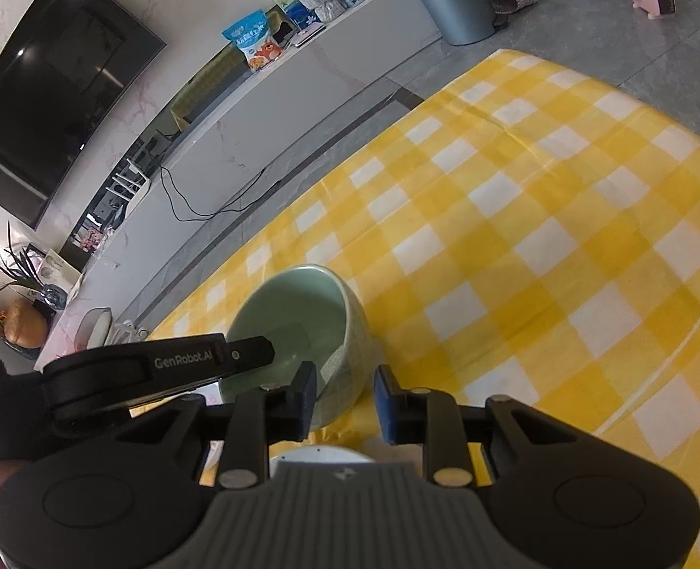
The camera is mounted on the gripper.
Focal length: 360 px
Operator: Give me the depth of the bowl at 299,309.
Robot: 20.3 centimeters from the camera.
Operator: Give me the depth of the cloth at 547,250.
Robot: 18.1 centimeters from the camera.
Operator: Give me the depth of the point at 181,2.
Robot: 105.1 centimeters from the camera.
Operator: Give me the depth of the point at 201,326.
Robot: 34.9 centimeters from the camera.
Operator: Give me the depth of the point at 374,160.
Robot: 31.6 centimeters from the camera.
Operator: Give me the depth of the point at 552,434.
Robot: 6.9 centimeters from the camera.
